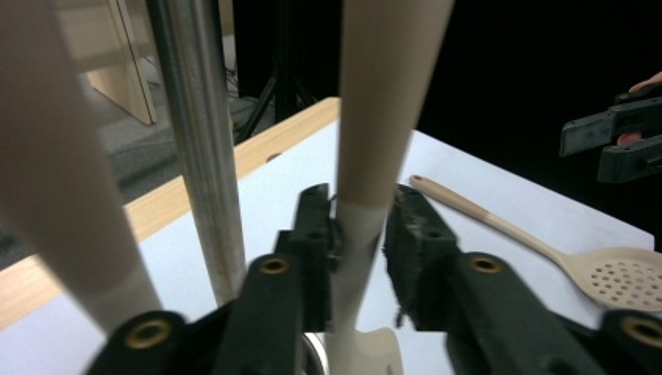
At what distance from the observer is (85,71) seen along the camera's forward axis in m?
1.375

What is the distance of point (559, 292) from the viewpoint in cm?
39.2

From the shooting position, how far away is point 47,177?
0.126ft

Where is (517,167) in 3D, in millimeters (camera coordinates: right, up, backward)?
(668, 72, -1206)

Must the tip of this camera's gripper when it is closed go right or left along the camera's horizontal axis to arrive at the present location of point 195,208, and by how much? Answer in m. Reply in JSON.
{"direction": "left", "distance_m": 0.060}

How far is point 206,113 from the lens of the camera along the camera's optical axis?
0.100 meters

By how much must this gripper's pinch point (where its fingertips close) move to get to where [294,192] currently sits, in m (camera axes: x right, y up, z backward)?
(-0.061, 0.000, -0.367)

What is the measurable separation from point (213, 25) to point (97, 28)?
1.647 meters

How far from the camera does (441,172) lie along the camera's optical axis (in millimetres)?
541

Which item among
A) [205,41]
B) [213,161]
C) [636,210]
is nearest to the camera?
[205,41]

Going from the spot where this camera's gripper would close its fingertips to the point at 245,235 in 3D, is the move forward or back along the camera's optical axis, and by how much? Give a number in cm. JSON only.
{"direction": "forward", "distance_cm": 30.4}

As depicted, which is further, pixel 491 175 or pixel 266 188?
pixel 491 175

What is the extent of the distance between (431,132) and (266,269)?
1.371 m

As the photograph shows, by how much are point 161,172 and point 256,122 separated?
1.553ft

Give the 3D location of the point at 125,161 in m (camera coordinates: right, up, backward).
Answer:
(-0.918, 0.118, -1.507)

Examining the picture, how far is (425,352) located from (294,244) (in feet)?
1.021

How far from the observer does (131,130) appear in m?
1.679

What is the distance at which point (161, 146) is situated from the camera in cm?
161.4

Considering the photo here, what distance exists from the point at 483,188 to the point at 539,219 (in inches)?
3.43

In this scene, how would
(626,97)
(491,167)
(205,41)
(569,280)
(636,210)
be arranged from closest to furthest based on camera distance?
(205,41) < (626,97) < (569,280) < (491,167) < (636,210)

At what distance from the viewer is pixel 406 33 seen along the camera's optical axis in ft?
0.174

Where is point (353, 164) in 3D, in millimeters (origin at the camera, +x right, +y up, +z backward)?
(5, 5, -74)

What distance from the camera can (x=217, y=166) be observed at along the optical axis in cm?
11.5

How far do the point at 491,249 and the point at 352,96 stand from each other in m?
0.433

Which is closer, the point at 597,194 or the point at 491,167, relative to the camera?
the point at 491,167

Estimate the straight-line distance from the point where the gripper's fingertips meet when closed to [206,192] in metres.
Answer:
0.054

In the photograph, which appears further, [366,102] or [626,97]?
[626,97]
